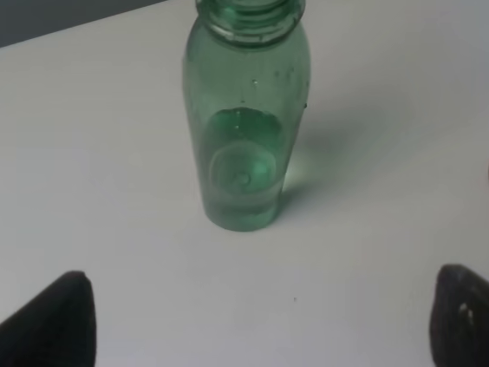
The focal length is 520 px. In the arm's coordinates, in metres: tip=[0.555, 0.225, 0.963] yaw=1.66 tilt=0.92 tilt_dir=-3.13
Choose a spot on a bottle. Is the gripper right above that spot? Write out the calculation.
Bottle: at (247, 56)
Where the gripper would land: below the image
Gap right in the image ≈ 0.005 m
Gap up in the image ≈ 0.116 m
Image right, in the arm's axes = (cos(yaw), sin(yaw)) = (cos(1.66), sin(1.66)) = (-0.089, 0.996)
Image up, in the arm's axes = (-sin(yaw), cos(yaw)) = (-0.996, -0.089)
Move = gap right × image right + gap up × image up = 0.005 × (-0.089, 0.996) + 0.116 × (-0.996, -0.089) = (-0.116, -0.005) m
New position = tip + move = (0.555, 0.225) + (-0.116, -0.005) = (0.439, 0.220) m
Distance to move = √((-0.116)² + (-0.005)²) = 0.116 m
Lined up (within 0.02 m)? 0.116 ≥ 0.02, so no
